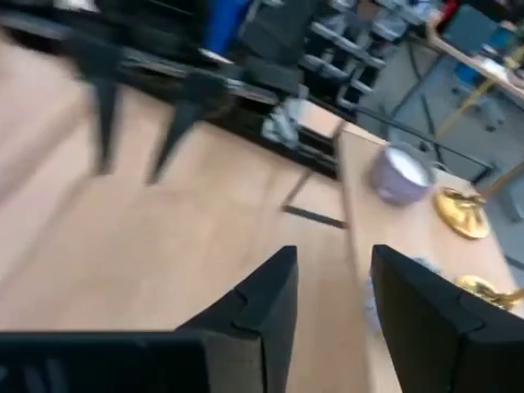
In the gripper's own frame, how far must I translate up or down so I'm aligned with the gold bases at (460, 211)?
3.4in down.
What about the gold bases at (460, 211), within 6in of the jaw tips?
Nope.
